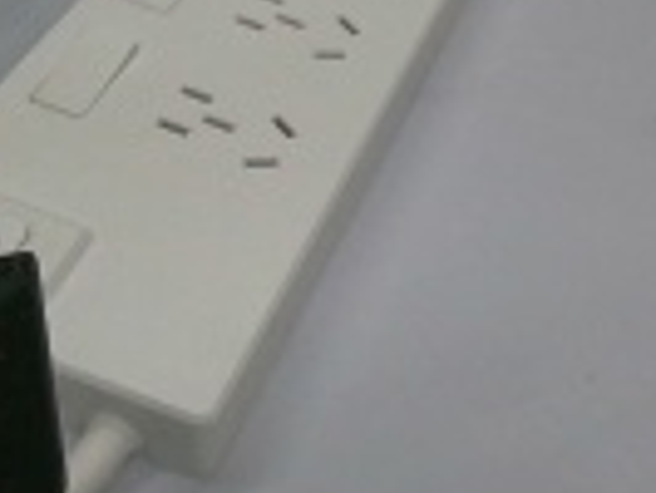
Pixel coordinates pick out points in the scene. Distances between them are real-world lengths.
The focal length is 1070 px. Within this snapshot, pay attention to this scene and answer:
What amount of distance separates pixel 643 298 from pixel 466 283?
0.163 feet

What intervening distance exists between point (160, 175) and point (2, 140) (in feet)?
0.119

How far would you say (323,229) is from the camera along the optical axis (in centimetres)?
26.0

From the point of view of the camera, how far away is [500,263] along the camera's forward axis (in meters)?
0.287

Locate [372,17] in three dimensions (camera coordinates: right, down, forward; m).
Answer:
(0.014, -0.065, 0.307)

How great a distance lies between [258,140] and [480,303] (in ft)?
0.229

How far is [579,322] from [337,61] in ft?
0.313

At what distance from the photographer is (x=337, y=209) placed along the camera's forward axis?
0.267m

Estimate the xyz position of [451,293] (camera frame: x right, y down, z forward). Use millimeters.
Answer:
(33, 12, 280)

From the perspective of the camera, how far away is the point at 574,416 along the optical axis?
0.851 ft

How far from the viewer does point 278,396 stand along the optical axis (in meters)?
0.256

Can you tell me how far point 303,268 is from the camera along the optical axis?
25.4 cm

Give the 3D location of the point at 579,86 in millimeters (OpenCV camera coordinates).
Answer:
(81, -51, 336)

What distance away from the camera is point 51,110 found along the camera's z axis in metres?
0.271

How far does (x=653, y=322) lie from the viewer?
280 millimetres

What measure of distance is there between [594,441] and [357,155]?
0.305ft

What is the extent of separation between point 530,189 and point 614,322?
0.049 metres

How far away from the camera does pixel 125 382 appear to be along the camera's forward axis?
0.228m
